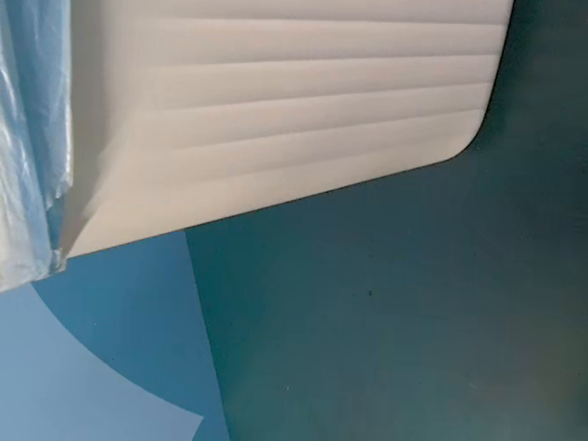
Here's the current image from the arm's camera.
sensor-to-surface at (3, 383) distance: 0.901 m.
more remote of the surface at (578, 413) and the surface at (452, 186): The surface at (452, 186).
the surface at (408, 415) observed depth: 0.453 m.
camera depth of the surface at (335, 311): 0.529 m.
